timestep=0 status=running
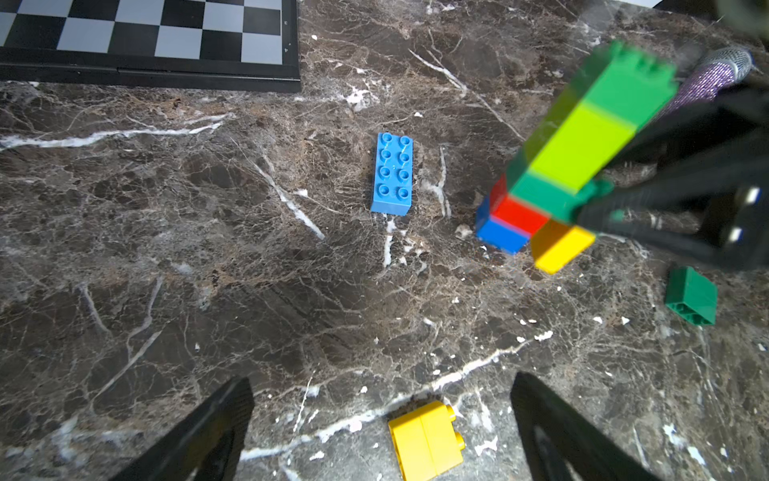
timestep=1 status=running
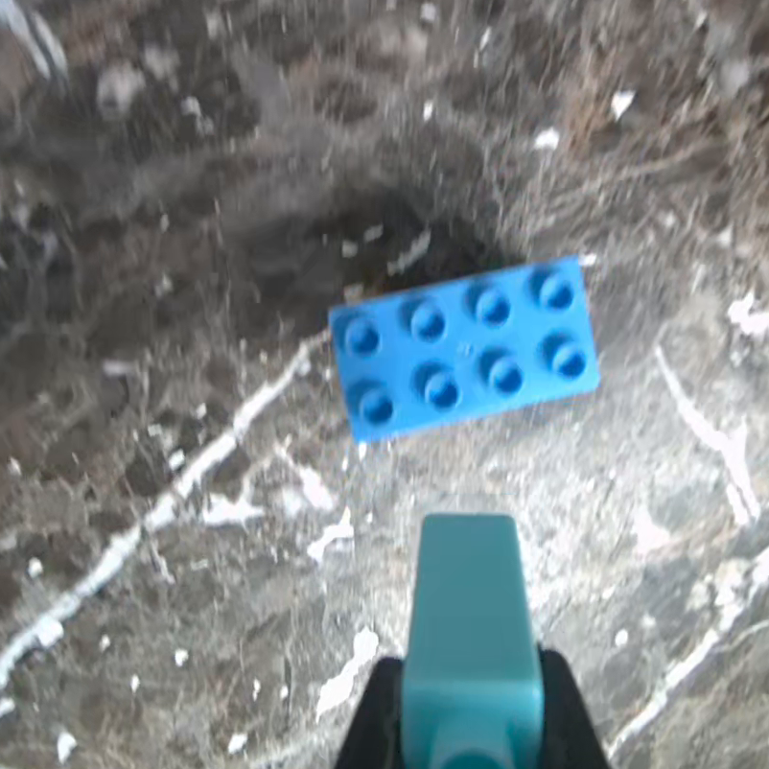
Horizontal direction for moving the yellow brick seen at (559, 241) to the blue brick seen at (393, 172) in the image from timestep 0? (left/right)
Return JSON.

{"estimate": "left"}

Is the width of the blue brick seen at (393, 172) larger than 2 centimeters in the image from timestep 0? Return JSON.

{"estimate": true}

